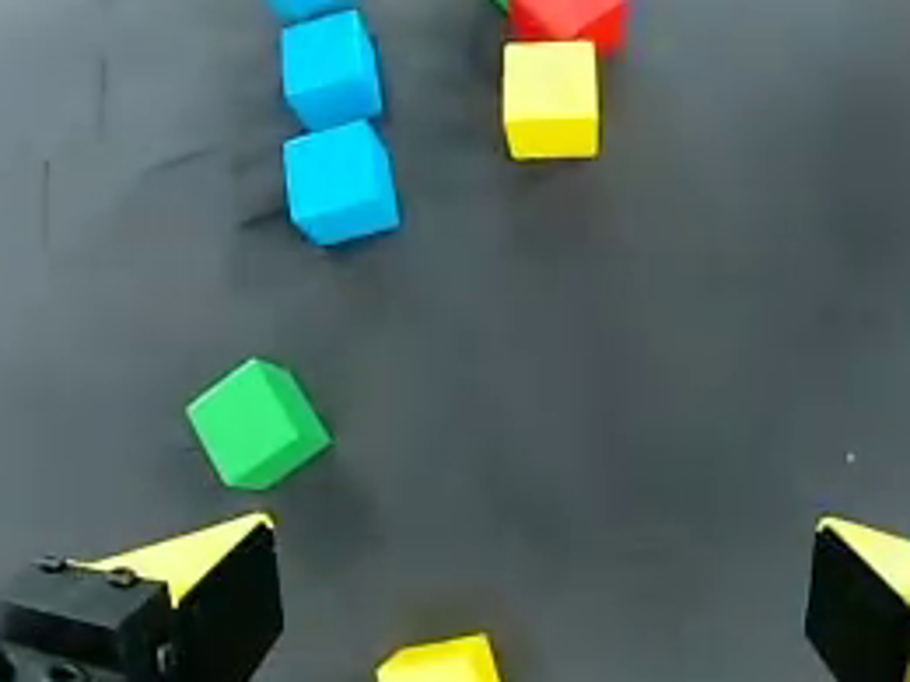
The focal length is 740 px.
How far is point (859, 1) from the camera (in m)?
0.275
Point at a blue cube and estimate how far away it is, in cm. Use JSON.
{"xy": [341, 166], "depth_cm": 23.5}
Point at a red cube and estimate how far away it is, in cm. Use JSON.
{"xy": [565, 1], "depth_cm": 24.7}
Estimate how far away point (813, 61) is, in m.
0.268
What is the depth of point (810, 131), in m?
0.259
